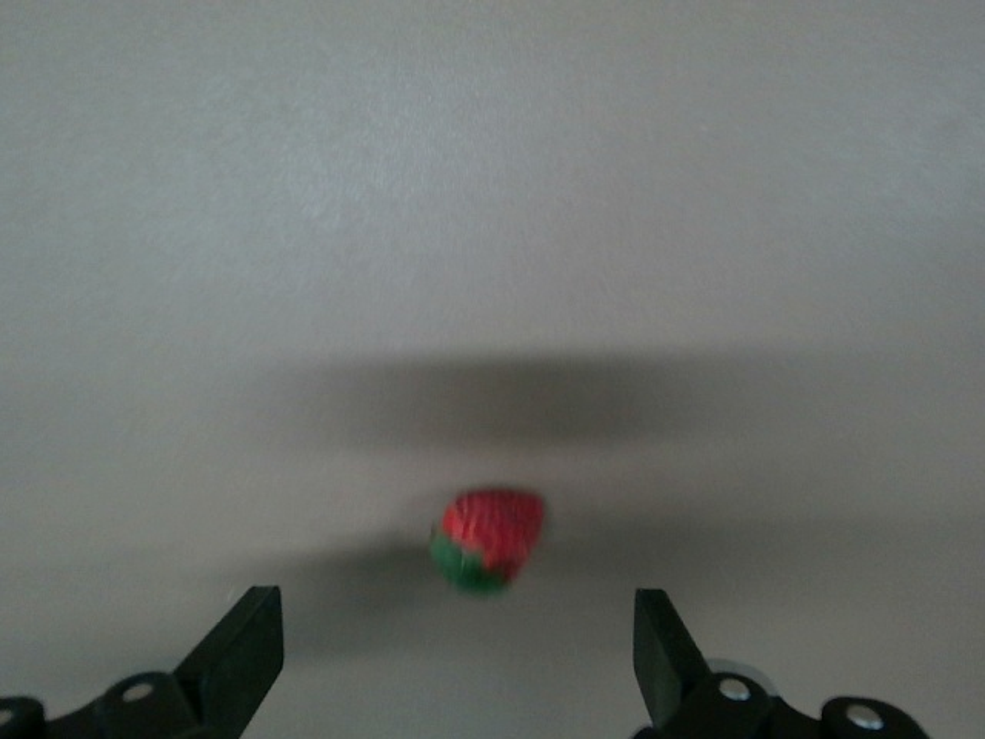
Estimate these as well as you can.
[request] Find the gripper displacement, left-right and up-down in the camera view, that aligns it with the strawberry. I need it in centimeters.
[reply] right by 0.6, up by 1.0
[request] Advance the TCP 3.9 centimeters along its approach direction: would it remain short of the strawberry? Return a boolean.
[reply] False
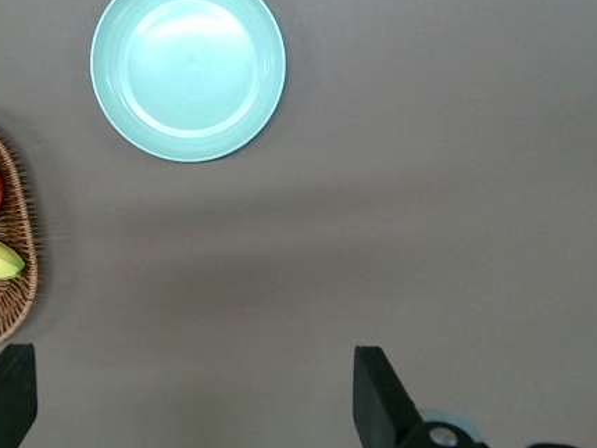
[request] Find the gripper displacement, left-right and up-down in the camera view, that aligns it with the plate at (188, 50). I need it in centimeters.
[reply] left by 3.5, up by 13.5
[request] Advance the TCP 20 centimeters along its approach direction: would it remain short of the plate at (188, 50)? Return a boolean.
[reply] True
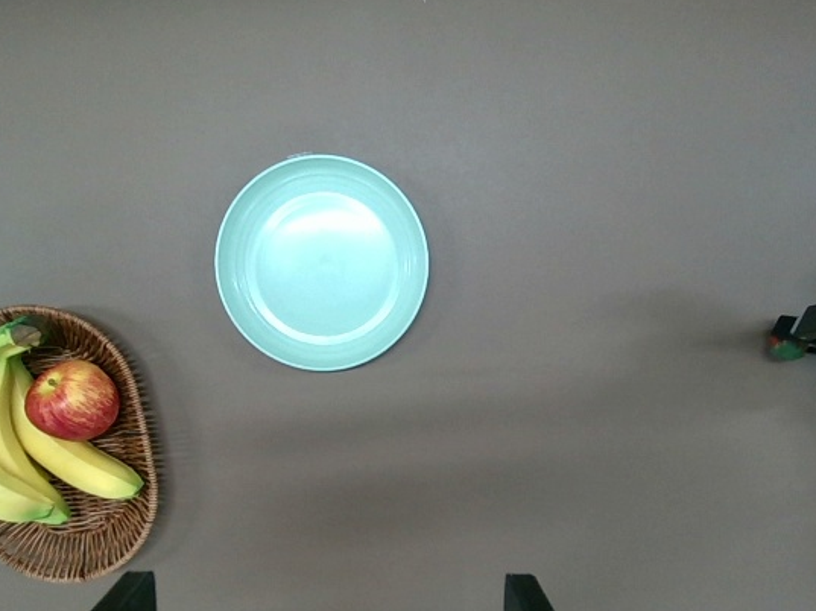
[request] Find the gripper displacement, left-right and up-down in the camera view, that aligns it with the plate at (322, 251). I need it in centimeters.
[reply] left by 3.5, up by 13.4
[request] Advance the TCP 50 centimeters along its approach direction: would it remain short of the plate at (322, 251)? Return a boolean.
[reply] False
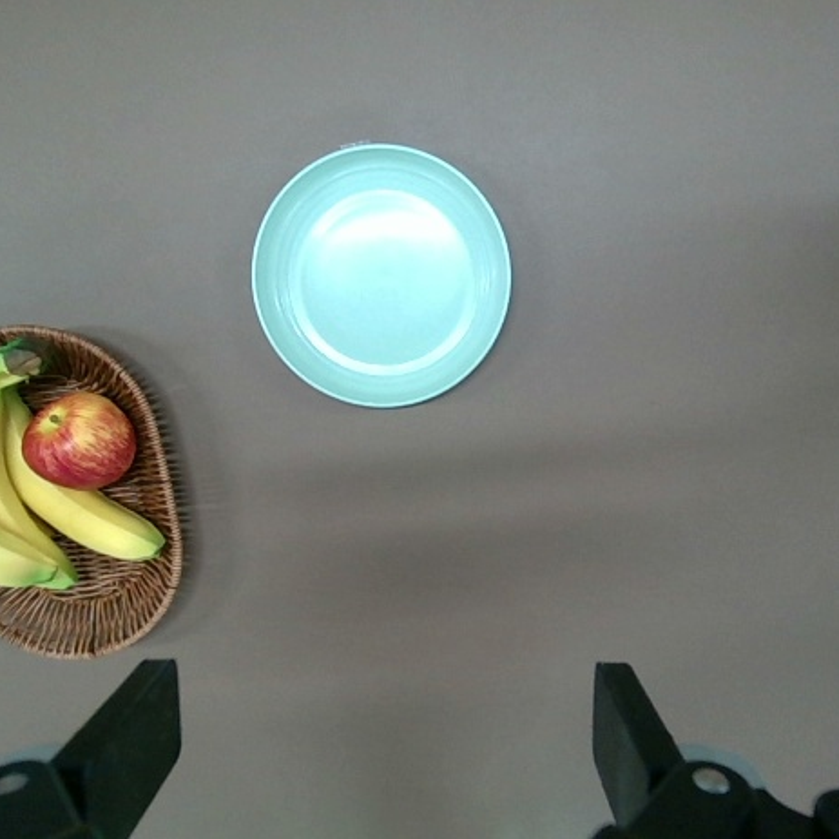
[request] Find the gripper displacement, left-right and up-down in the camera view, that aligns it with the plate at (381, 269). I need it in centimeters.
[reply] left by 3.1, up by 14.0
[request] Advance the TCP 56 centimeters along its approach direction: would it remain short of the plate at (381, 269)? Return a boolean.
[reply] False
